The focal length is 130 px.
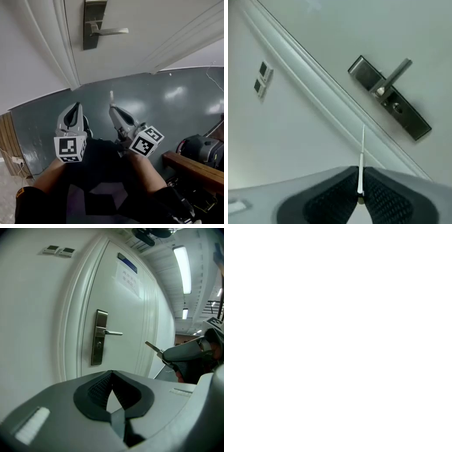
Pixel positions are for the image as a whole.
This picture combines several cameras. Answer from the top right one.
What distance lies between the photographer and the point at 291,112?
0.572 metres

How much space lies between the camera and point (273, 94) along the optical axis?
1.956 feet

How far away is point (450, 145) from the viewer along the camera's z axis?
325 millimetres

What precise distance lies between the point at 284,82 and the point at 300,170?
1.531 feet

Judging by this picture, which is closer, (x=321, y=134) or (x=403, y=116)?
(x=403, y=116)

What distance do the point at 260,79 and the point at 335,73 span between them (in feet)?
1.423

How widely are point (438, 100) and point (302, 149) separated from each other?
23.60 inches

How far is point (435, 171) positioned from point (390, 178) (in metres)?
0.465

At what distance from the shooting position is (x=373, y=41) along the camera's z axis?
34.0 cm

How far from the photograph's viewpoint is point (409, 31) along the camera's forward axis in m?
0.286

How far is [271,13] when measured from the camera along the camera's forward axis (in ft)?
1.579

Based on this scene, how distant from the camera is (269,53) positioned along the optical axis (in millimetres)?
540

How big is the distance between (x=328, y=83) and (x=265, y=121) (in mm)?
476

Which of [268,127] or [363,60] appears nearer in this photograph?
[363,60]

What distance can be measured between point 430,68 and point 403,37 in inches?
4.74

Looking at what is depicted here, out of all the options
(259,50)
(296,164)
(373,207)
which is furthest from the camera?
(296,164)

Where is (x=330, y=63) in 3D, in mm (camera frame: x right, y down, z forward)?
(-35, -166, 427)

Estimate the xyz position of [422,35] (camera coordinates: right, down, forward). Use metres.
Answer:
(0.225, -0.215, 0.272)

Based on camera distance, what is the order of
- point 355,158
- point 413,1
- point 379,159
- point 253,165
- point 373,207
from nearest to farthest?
point 373,207
point 413,1
point 379,159
point 355,158
point 253,165

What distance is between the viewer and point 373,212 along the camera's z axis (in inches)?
3.49

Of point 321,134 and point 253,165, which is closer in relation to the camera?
point 321,134

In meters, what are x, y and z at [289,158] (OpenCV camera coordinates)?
(-0.284, 0.257, 0.690)

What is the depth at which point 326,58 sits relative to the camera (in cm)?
42.9
